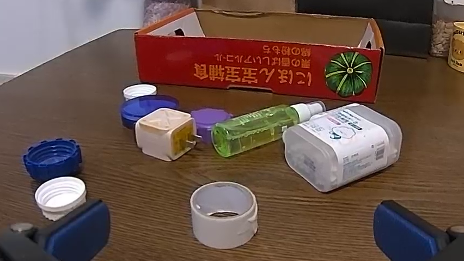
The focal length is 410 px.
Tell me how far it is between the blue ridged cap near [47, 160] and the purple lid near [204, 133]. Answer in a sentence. I get 15.4 cm.
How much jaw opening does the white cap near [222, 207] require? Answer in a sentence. It's about 4.3 cm across.
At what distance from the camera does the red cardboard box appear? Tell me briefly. 49.4 cm from the camera.
